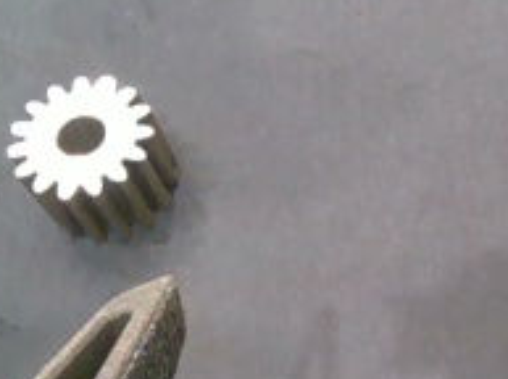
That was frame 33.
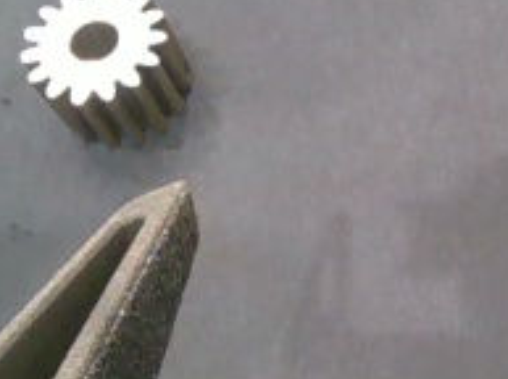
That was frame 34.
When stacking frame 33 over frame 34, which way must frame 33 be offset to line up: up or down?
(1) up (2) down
1

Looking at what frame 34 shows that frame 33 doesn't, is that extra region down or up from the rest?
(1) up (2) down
2

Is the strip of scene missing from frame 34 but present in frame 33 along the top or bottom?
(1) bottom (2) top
2

